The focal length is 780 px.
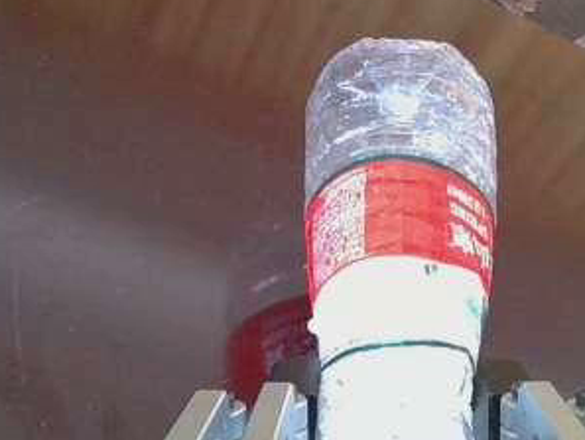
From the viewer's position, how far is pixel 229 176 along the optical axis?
265mm

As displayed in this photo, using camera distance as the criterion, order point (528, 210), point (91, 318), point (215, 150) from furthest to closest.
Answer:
point (528, 210) → point (215, 150) → point (91, 318)

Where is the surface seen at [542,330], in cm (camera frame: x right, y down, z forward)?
(9.1, 4.0, 27.6)

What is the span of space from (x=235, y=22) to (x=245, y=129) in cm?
6.1

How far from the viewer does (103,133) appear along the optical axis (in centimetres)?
25.7

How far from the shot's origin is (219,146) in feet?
0.89

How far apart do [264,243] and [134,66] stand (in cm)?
8.4

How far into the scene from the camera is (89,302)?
218 mm

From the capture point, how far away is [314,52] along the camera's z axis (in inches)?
12.85

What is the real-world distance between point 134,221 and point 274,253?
4.5 cm

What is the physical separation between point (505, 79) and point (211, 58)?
15.4cm

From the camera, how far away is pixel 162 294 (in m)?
0.23

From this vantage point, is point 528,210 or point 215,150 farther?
point 528,210

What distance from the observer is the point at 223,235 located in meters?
0.25

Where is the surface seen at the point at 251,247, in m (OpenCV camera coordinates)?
(-0.013, 0.009, 0.250)

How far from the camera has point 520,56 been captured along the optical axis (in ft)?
1.29

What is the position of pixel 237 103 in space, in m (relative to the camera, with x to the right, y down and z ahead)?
(-0.020, -0.043, 0.288)

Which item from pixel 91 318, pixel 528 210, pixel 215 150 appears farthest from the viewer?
pixel 528 210

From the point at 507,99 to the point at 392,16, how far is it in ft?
0.22

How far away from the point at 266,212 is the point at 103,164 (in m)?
0.05

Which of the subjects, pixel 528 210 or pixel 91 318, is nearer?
pixel 91 318

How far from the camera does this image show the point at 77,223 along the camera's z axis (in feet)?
0.76

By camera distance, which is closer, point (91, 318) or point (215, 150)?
point (91, 318)
